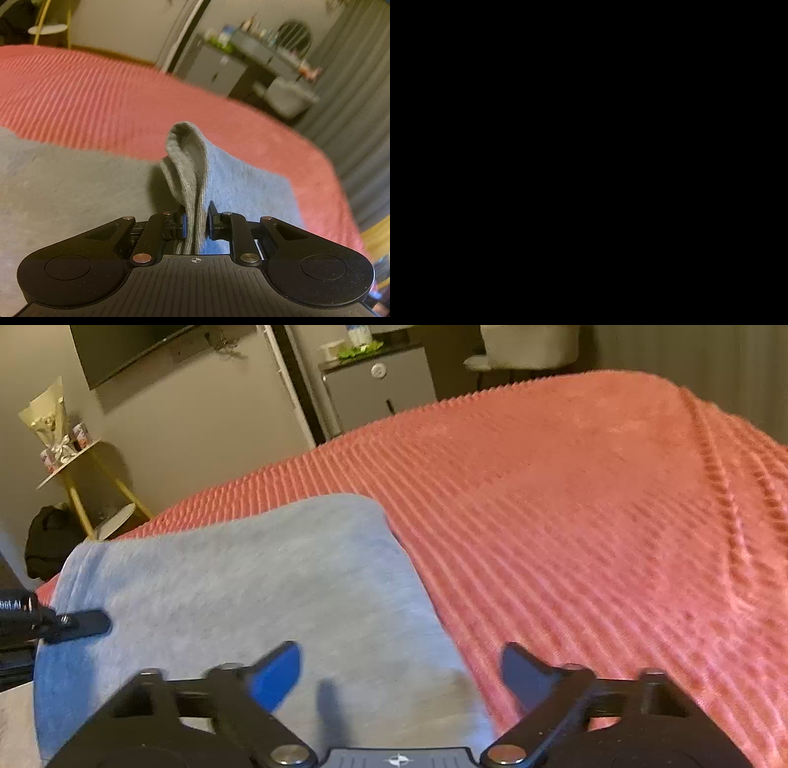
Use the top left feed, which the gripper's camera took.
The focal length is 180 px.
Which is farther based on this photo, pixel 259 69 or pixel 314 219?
pixel 259 69

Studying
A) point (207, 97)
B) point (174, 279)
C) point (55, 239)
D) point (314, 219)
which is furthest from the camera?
point (207, 97)

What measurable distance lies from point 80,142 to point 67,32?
1.684 metres

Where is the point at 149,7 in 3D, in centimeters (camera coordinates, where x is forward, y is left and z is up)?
(115.7, 39.6, 137.3)

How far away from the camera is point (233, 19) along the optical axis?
4.151 feet

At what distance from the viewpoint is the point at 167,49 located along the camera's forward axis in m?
1.452

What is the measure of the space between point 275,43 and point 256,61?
0.467m

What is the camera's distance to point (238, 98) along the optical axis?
5.268 ft

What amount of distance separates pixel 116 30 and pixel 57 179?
175.7 centimetres

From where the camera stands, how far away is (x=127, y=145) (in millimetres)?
251

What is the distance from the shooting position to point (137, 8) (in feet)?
3.748

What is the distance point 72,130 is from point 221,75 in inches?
53.49

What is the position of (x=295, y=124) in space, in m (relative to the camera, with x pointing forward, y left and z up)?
(1.706, -1.079, 0.397)

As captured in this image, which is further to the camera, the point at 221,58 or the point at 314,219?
the point at 221,58

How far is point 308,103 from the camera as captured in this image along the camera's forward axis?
128.8 cm

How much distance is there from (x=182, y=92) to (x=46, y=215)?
0.396 metres

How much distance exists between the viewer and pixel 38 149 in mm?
148

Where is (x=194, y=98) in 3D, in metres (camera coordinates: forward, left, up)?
(0.436, 0.001, 0.155)

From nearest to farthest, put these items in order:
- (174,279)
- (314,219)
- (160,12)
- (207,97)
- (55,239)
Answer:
(174,279) < (55,239) < (314,219) < (207,97) < (160,12)

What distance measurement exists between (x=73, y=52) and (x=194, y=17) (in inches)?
45.55

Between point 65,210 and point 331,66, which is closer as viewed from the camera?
point 65,210

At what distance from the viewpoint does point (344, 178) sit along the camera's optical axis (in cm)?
111.7

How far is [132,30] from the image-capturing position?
4.244 ft
